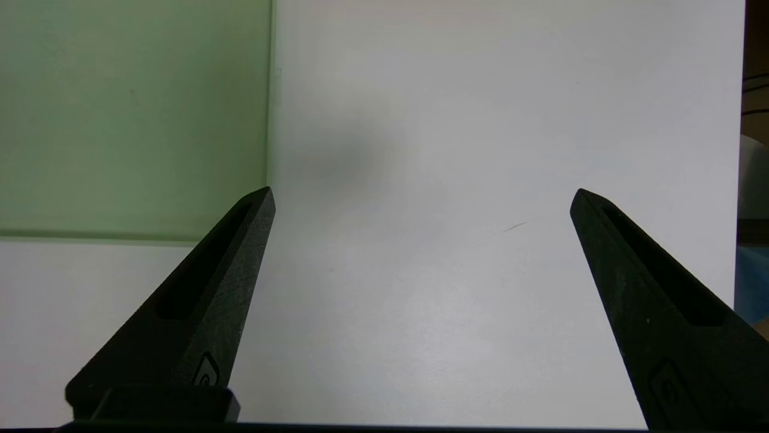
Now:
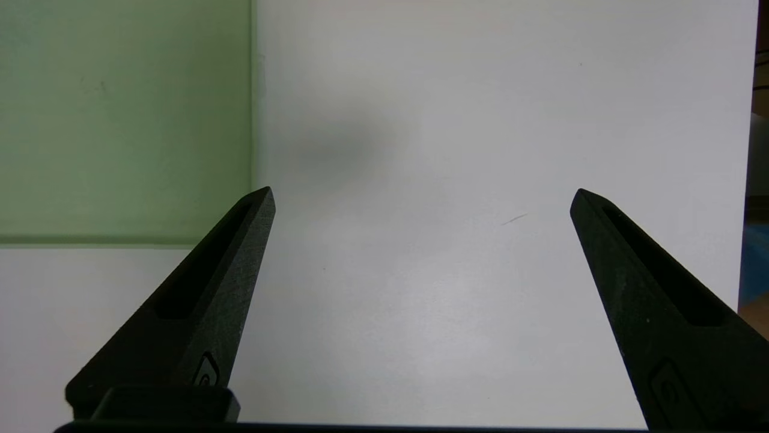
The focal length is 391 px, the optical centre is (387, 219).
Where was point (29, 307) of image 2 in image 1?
[45, 303]
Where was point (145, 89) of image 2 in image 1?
[166, 98]
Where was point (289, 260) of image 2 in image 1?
[297, 262]
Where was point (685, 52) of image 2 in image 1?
[674, 71]
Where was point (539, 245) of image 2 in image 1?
[537, 251]
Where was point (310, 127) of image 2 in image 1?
[320, 135]
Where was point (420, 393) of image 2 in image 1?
[421, 396]
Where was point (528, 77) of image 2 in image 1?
[526, 92]
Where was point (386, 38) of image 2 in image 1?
[392, 54]
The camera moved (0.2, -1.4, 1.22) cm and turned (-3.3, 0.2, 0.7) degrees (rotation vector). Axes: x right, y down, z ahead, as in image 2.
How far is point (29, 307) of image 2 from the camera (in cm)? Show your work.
Same point in image 1: (45, 303)
Lens distortion: small
With the camera's turn undone = (45, 303) rotated by (3.3, -0.2, -0.7) degrees = (47, 284)
Disparity in y = 284 - 307 = -23 px
Pixels from centre = 284 - 219 = 65 px
Depth = (focal length * move down - pixels from centre * move ahead) / disparity = (391 * (-1.4) - 65 * 1.22) / (-23) = (-547.4 - 79.3) / (-23) = -626.7 / (-23) = 27.2 cm
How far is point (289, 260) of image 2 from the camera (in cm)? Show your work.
Same point in image 1: (297, 262)
Lens distortion: small
With the camera's turn undone = (297, 262) rotated by (3.3, -0.2, -0.7) degrees = (296, 240)
Disparity in y = 240 - 260 = -20 px
Pixels from centre = 240 - 219 = 21 px
Depth = (focal length * move down - pixels from centre * move ahead) / disparity = (391 * (-1.4) - 21 * 1.22) / (-20) = (-547.4 - 25.62) / (-20) = -573.02 / (-20) = 28.7 cm
